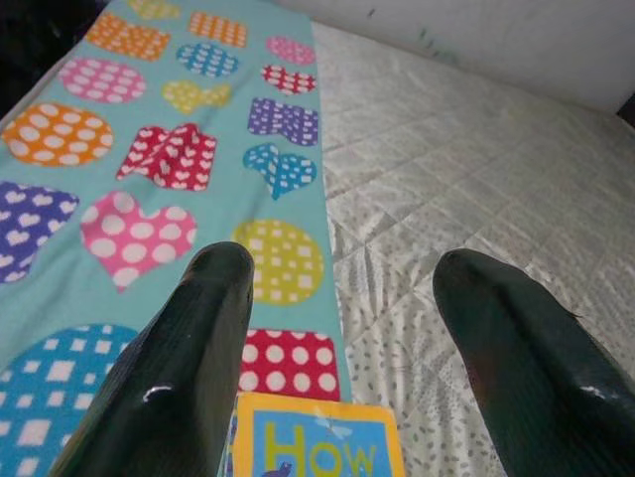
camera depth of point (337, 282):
21.3 inches
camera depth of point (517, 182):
36.2 inches
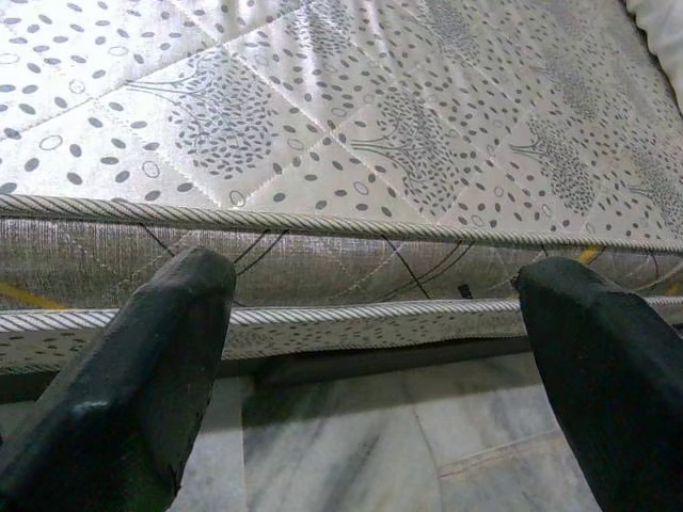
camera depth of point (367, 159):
12.7 inches
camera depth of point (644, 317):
2.7 inches
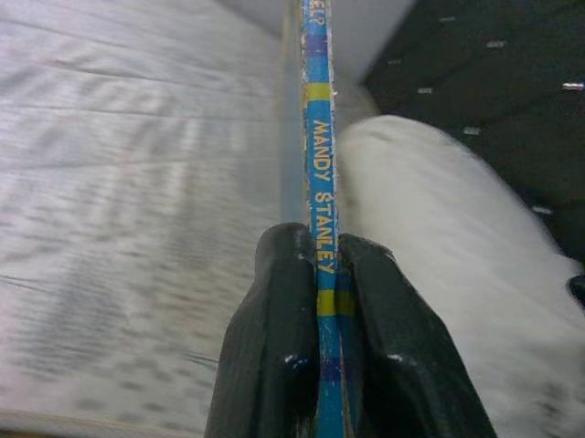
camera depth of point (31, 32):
21.8 inches
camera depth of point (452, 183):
22.3 inches
